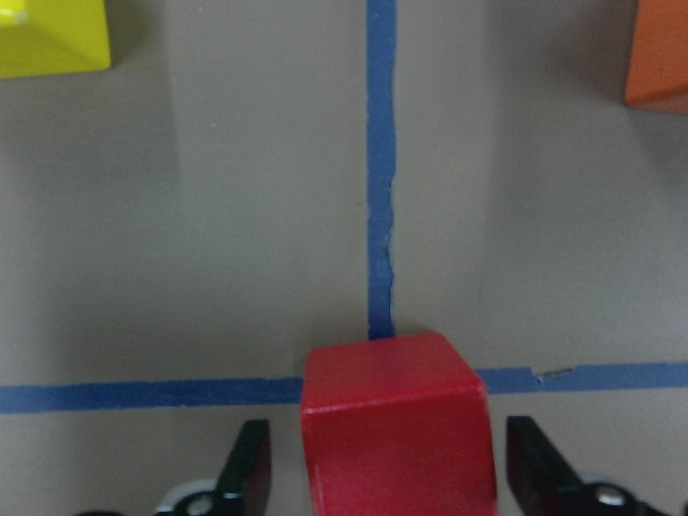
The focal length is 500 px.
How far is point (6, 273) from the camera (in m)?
0.190
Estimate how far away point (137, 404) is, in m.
0.198
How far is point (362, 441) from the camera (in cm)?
14.7
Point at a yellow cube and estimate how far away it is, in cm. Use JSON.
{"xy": [48, 37], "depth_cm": 14.5}
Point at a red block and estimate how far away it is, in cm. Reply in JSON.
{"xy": [395, 418], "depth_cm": 14.7}
